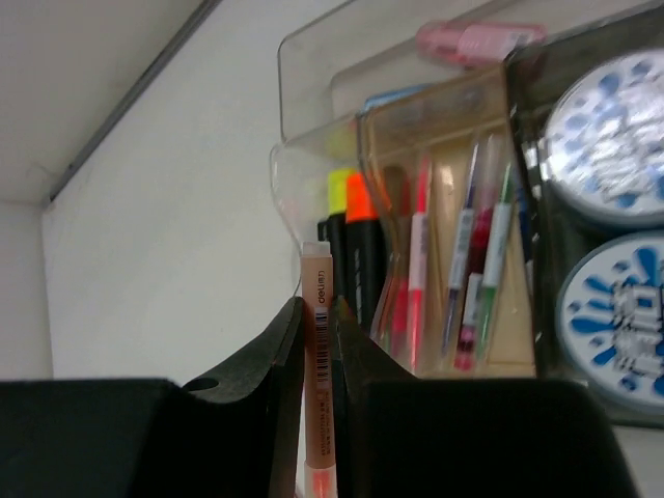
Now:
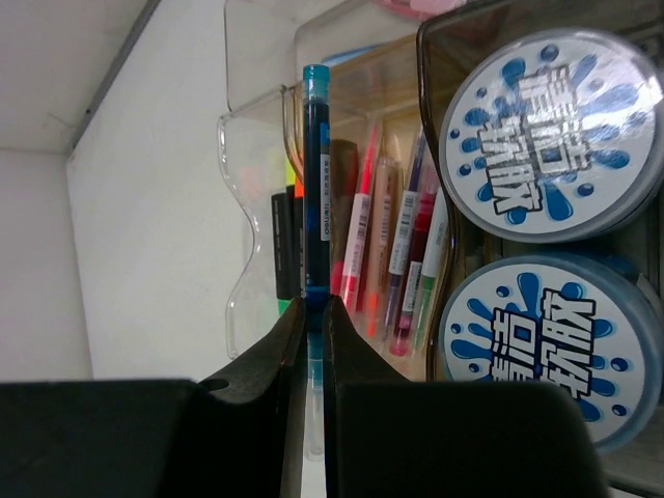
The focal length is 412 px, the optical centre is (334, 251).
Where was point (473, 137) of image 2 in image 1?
[576, 138]
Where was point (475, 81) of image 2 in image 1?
[574, 93]
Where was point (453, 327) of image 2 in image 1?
[571, 307]
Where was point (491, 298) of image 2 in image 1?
[609, 275]
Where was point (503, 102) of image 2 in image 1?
[603, 108]
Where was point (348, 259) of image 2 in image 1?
[413, 274]
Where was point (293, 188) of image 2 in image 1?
[343, 214]
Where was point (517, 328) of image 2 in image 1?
[638, 299]
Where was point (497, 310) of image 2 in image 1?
[616, 286]
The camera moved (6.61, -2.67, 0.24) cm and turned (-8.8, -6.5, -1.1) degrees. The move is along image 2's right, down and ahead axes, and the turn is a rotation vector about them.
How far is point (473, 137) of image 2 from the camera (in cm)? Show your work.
Same point in image 1: (576, 138)
Lens distortion: small
Without the rotation = (576, 138) rotated by (8.8, 6.5, 1.1) degrees = (664, 60)
Parallax in x = 664 - 473 = 191 px
Pixels from centre = 664 - 334 = 330 px
Depth = (focal length * move right - pixels from centre * move ahead) / parallax = (412 * 6.61 - 330 * 0.24) / 191 = (2723.32 - 79.2) / 191 = 2644.12 / 191 = 13.8 cm
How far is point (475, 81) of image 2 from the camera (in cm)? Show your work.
Same point in image 1: (574, 93)
Lens distortion: small
Without the rotation = (574, 93) rotated by (8.8, 6.5, 1.1) degrees = (669, 4)
Parallax in x = 669 - 475 = 194 px
Pixels from centre = 669 - 334 = 335 px
Depth = (focal length * move right - pixels from centre * move ahead) / parallax = (412 * 6.61 - 335 * 0.24) / 194 = (2723.32 - 80.4) / 194 = 2642.92 / 194 = 13.6 cm
